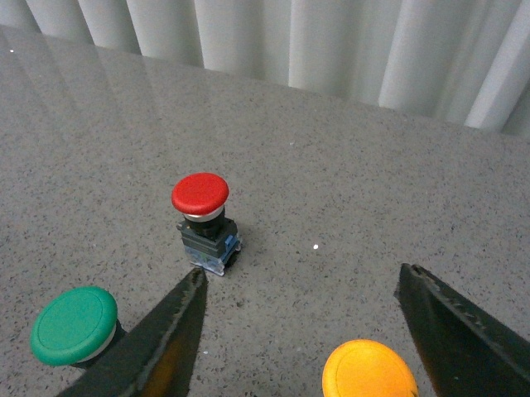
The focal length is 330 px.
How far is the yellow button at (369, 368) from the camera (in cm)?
14.1
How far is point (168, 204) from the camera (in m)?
0.324
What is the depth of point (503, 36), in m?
0.370
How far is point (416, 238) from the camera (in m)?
0.290
